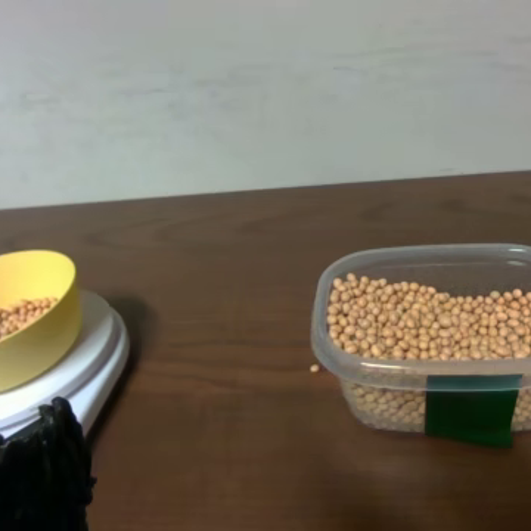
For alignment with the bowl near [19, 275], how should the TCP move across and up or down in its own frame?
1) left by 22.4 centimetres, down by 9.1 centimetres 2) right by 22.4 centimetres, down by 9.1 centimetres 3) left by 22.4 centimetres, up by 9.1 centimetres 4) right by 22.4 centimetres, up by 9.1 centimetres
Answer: 1)
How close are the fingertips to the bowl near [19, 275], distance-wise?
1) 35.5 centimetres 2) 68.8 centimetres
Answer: 1)
